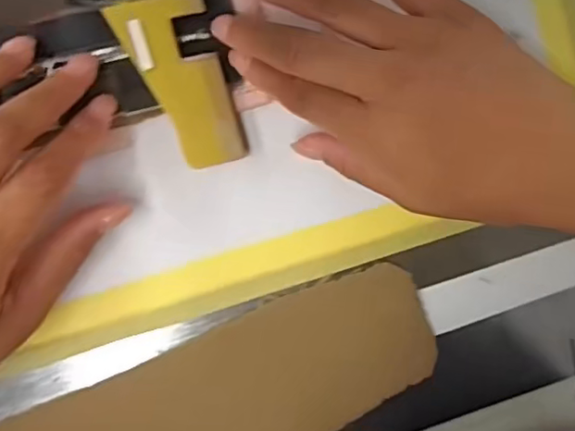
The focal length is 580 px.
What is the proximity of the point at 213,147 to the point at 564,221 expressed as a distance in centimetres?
15.7

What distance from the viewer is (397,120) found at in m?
0.21

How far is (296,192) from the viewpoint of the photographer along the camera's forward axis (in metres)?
0.29

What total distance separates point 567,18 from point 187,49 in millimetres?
182

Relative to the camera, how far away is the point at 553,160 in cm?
20.8

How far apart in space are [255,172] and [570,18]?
0.569 ft

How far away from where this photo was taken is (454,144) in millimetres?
213

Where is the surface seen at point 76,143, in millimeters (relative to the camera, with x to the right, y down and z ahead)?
(-81, -31, 255)

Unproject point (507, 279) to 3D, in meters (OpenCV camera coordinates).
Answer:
(0.111, 0.033, 0.280)

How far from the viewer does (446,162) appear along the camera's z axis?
8.49 inches

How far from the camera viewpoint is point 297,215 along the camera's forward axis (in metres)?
0.30

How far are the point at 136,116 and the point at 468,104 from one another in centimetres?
14.8

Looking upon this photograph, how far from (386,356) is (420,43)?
0.520 feet

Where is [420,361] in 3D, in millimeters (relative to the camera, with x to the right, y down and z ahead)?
(67, 71, 287)

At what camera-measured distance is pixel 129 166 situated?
0.28 meters

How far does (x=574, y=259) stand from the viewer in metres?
0.28

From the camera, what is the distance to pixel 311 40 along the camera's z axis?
0.22 meters

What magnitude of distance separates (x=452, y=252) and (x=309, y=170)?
0.09m
